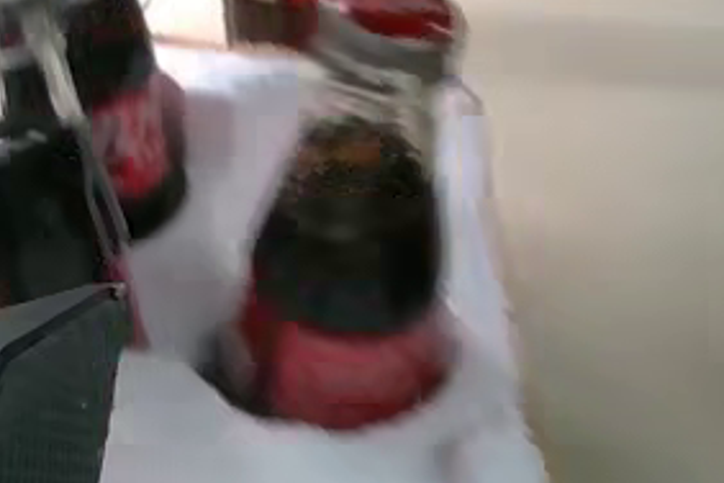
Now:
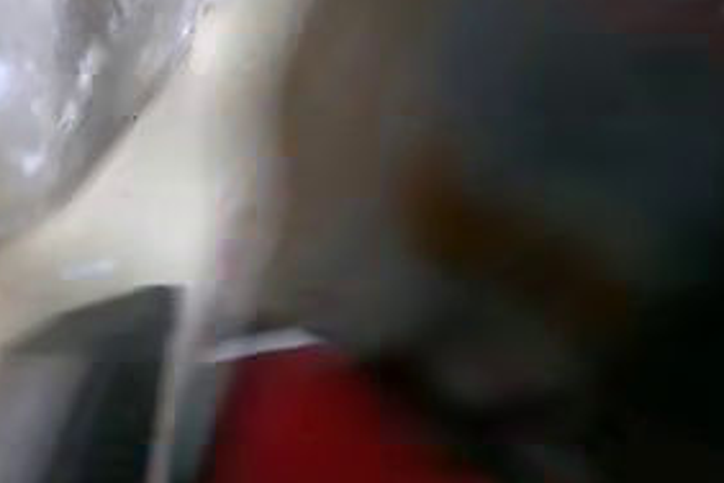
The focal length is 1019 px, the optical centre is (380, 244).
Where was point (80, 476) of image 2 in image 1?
on the gripper
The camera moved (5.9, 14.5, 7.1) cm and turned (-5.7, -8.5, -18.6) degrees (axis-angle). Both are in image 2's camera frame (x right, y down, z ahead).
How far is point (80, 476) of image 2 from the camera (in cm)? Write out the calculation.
In image 1: it moves with the camera, so can't triangulate
Depth ~ 6.6 cm
